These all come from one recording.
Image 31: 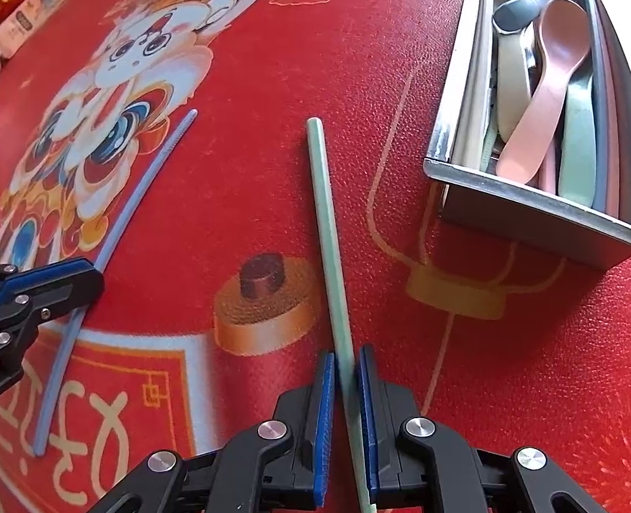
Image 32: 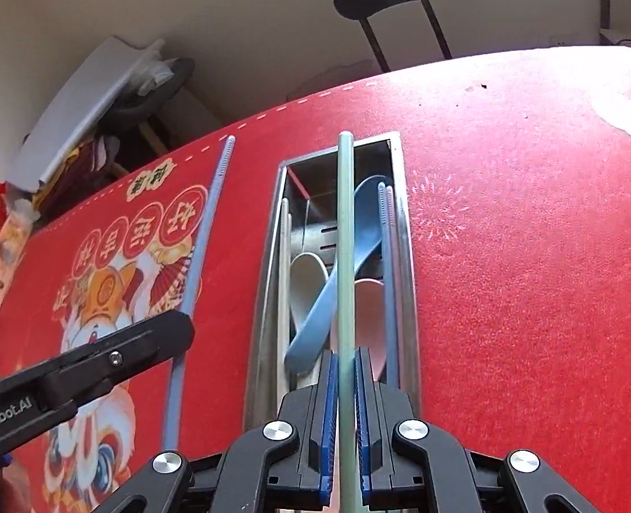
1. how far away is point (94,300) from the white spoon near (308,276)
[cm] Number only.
31.6
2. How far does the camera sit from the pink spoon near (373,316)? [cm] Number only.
18.9
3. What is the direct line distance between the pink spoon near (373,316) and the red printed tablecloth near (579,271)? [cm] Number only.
13.3
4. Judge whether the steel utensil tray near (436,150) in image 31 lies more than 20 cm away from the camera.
no
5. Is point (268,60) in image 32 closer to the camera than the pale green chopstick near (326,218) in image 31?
no
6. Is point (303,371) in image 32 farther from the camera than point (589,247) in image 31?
yes
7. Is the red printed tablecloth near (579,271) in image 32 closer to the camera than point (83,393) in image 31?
no
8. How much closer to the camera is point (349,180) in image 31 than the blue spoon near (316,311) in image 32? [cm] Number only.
4.8
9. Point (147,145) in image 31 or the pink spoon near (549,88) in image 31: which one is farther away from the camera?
point (147,145) in image 31
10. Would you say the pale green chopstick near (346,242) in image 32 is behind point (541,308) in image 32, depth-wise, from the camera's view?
no
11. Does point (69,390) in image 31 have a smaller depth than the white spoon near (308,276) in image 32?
yes
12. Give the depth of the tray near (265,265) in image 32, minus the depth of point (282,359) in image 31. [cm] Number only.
9.3
